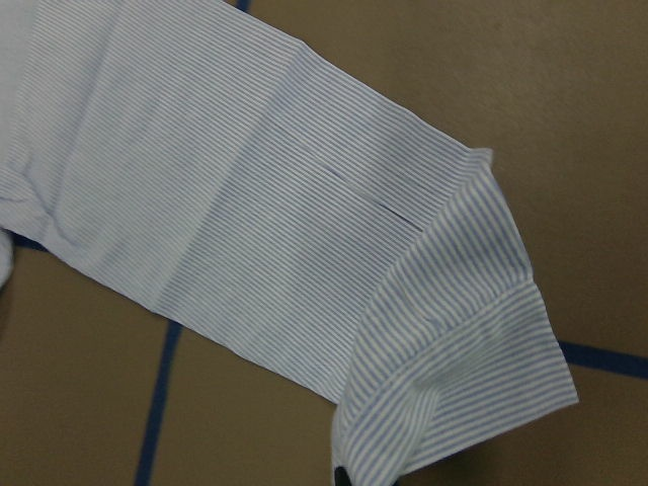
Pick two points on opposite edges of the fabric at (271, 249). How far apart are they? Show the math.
Actual size ~ 16.9 cm
Edges: (208, 337), (383, 97)
Size in the image = sqrt((383 - 208)**2 + (337 - 97)**2) = 297 px
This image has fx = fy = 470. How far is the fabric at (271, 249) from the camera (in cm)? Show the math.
Distance = focal length * actual size / size in the image = 470 * 16.9 / 297 = 26.7 cm
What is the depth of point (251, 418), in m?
0.26
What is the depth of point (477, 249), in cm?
22.1
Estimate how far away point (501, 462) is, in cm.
22.4
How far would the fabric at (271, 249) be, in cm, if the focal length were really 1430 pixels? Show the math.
Distance = focal length * actual size / size in the image = 1430 * 16.9 / 297 = 81.4 cm
